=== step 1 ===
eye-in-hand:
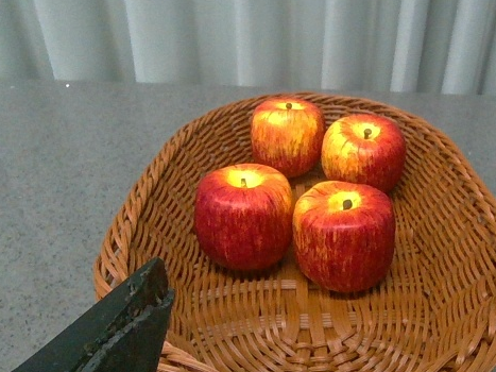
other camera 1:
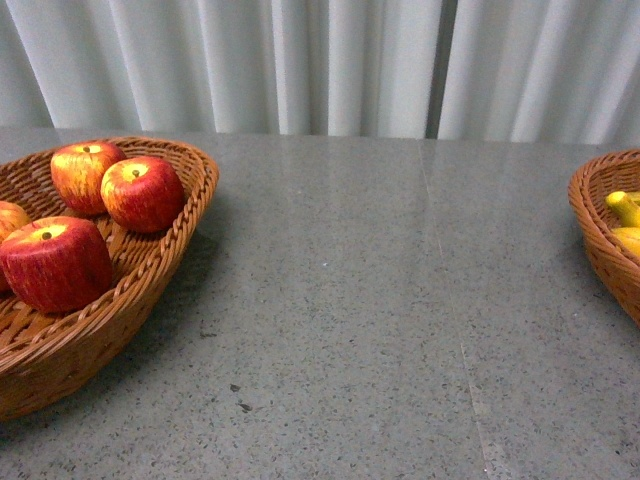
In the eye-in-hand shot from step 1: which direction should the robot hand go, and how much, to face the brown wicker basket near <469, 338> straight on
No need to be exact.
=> right by 6 centimetres; down by 8 centimetres
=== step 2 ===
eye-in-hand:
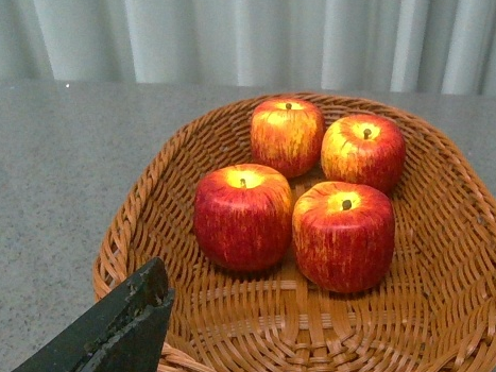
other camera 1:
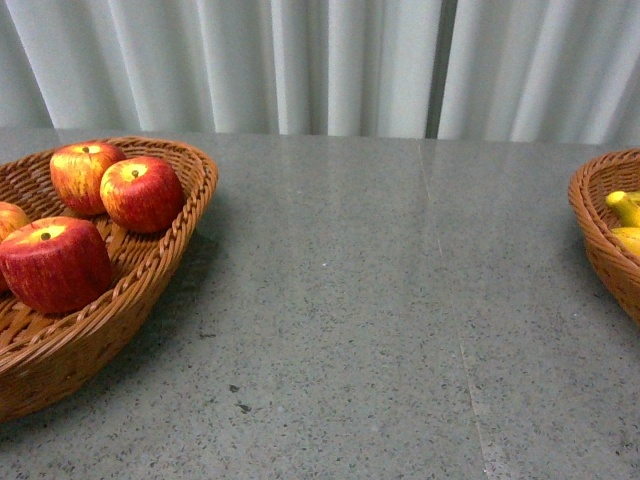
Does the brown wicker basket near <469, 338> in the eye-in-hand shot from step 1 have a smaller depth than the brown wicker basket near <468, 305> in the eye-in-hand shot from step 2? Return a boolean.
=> true
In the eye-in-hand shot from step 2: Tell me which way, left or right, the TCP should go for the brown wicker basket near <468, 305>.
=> right
